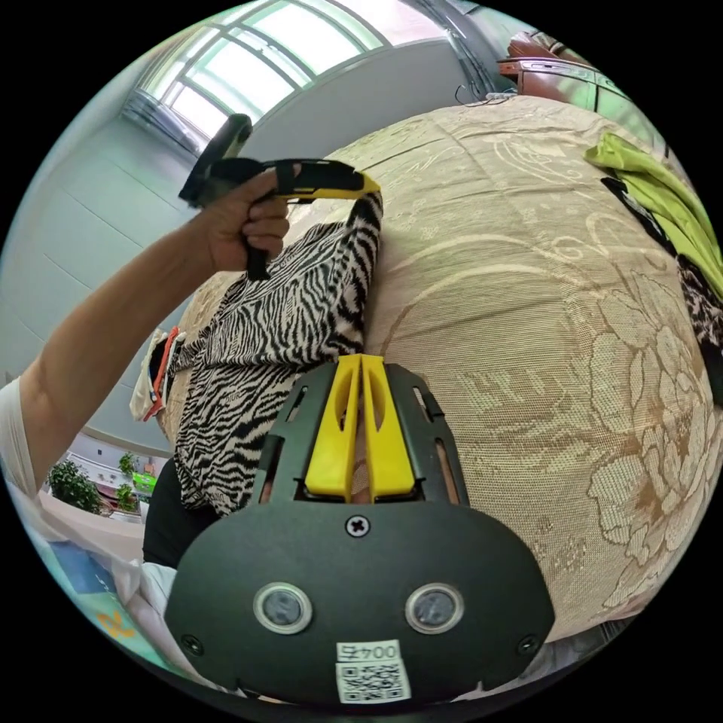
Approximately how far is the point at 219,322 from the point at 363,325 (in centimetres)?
53.9

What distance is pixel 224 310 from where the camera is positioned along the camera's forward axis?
569mm

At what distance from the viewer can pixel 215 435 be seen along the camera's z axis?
34.5cm

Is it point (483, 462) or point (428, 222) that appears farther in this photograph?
point (428, 222)

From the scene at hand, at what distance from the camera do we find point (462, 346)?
7.16 inches

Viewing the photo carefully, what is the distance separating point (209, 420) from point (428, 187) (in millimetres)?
664

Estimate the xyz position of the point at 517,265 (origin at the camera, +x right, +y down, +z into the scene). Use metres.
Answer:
(0.166, -0.113, 0.177)

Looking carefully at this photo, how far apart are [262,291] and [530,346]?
0.543m

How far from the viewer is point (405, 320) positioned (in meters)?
0.224

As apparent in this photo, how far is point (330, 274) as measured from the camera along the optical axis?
33.0 cm

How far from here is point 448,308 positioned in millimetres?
203

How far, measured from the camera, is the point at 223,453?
30.7 centimetres

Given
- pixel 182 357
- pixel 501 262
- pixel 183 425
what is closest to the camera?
pixel 501 262

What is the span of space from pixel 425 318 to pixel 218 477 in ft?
1.354

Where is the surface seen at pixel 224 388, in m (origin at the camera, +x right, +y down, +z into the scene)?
(-0.302, 0.042, 0.397)

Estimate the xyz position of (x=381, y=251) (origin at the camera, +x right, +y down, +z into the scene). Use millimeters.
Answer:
(26, -178, 290)

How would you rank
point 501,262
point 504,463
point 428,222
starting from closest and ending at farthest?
point 504,463
point 501,262
point 428,222

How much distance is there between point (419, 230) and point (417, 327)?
177 mm

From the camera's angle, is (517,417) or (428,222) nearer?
(517,417)

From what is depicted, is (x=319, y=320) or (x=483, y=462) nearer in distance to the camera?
(x=483, y=462)

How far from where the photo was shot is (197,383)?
0.498 m

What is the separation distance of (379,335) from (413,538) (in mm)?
209

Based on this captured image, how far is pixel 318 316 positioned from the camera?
297 mm
